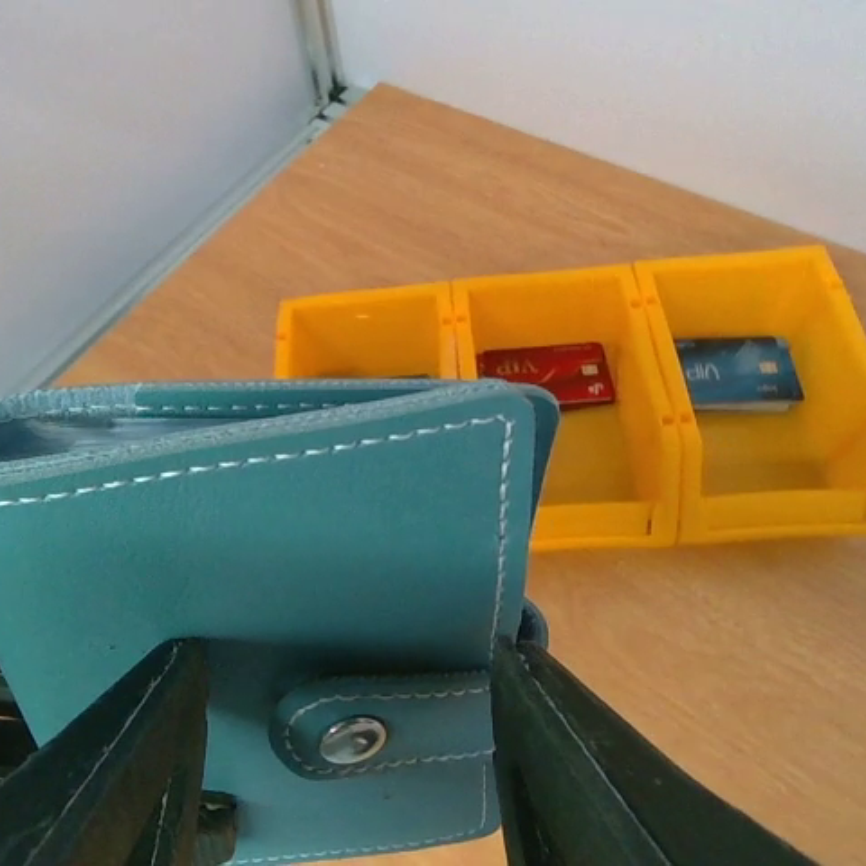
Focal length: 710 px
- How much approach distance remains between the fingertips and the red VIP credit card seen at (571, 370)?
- Depth-wise, along the approach, the red VIP credit card seen at (571, 370) lies in front of the fingers by 40.4 cm.
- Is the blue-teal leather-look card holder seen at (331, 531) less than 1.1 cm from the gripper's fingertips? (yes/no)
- No.
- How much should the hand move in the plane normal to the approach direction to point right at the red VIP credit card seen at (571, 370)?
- Aligning the claw with the red VIP credit card seen at (571, 370) in the gripper's frame takes 15.8 cm right and 11.2 cm down.
